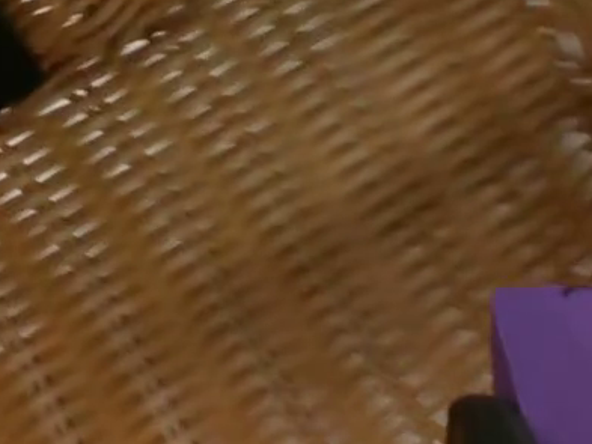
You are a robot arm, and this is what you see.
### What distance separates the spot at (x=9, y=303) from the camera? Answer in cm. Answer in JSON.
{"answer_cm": 22.8}

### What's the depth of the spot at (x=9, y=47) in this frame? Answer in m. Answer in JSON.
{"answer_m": 0.208}

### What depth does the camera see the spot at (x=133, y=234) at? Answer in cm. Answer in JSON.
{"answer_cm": 22.9}

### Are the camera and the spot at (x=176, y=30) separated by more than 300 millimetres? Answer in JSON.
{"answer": false}

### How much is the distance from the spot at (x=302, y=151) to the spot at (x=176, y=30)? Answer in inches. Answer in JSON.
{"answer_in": 1.8}

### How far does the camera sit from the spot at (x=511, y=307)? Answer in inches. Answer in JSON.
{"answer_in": 5.2}

